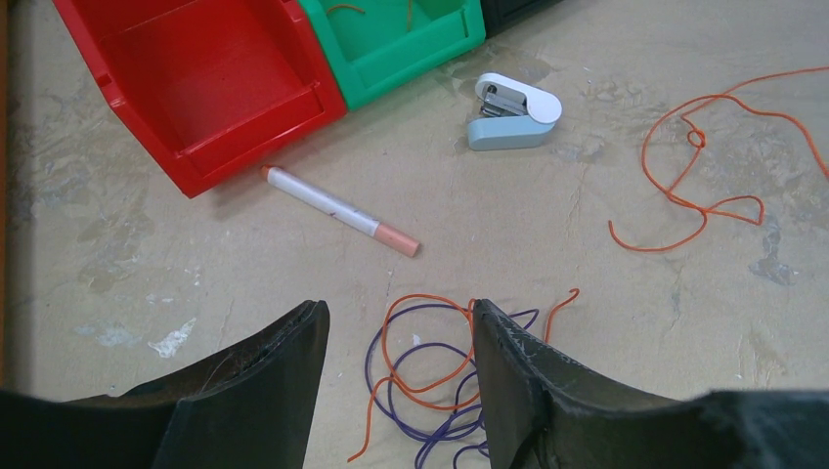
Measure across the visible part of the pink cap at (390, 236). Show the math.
Physical size ~ 3.1 cm
Endpoints: (376, 229), (416, 250)
Apparent size = sqrt((416 - 376)**2 + (250 - 229)**2) = 45 px
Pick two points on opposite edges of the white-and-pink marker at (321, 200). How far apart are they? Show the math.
Physical size ~ 12.3 cm
Endpoints: (261, 169), (416, 250)
Apparent size = sqrt((416 - 261)**2 + (250 - 169)**2) = 175 px
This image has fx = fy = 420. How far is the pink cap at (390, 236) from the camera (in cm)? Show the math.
Depth = focal length * physical size / apparent size = 420 * 3.1 / 45 = 28.9 cm
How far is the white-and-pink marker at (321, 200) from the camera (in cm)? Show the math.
Depth = focal length * physical size / apparent size = 420 * 12.3 / 175 = 29.5 cm
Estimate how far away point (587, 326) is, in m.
0.289
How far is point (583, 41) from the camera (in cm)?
35.8
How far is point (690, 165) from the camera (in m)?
0.331
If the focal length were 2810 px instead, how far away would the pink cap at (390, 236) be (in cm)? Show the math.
Depth = focal length * physical size / apparent size = 2810 * 3.1 / 45 = 193.6 cm
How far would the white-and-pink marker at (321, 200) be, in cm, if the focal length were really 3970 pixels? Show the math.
Depth = focal length * physical size / apparent size = 3970 * 12.3 / 175 = 279.0 cm
